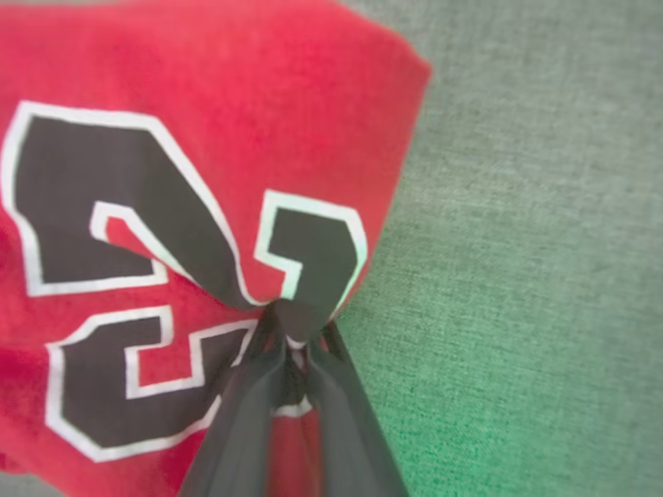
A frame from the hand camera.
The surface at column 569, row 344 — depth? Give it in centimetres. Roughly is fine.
Around 9 centimetres
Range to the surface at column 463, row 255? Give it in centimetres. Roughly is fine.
Around 9 centimetres
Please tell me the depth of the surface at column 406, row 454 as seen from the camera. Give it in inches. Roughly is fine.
Around 4 inches
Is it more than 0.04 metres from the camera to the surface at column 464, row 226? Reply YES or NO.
YES
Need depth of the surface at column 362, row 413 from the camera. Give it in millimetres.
Around 62 millimetres
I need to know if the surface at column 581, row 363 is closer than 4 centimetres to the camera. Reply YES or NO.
NO
